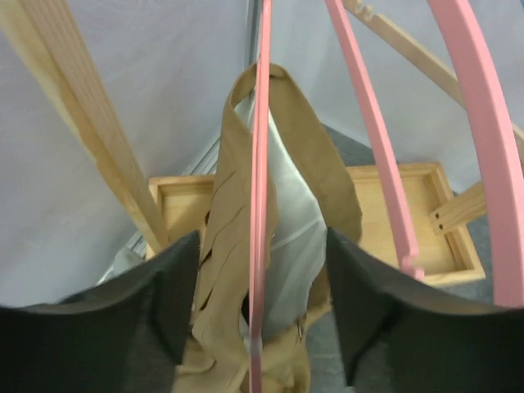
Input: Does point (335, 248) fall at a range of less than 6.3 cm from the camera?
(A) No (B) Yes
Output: (A) No
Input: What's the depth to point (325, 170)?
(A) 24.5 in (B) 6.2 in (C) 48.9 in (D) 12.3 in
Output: (D) 12.3 in
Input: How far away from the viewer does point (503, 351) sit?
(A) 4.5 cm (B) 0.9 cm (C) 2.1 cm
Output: (A) 4.5 cm
